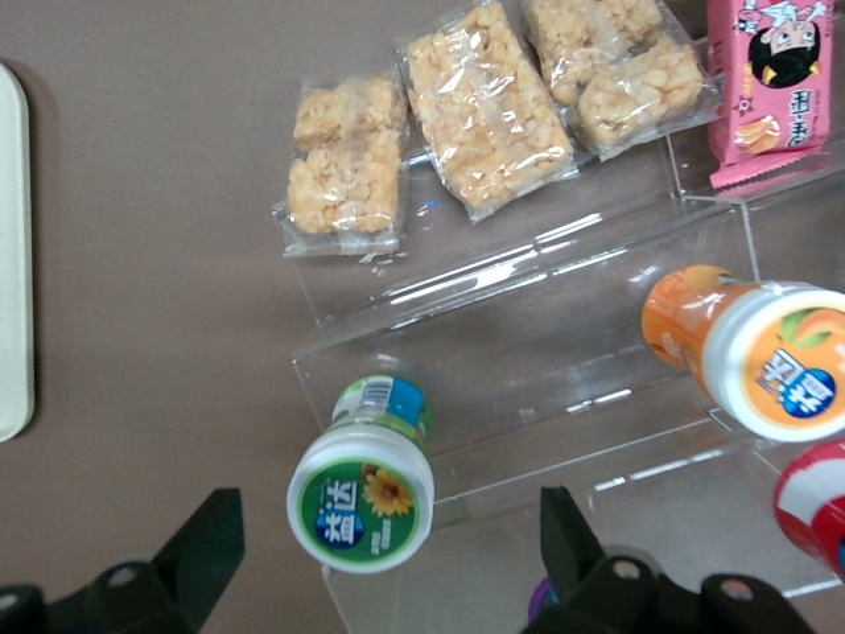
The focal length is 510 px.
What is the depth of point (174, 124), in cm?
32.8
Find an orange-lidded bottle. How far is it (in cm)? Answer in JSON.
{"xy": [751, 349], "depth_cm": 17.1}
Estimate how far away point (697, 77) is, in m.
0.255
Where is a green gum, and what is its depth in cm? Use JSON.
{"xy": [361, 490], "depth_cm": 18.5}
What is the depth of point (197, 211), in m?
0.338
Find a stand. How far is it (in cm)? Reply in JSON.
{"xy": [553, 383], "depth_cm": 35.0}
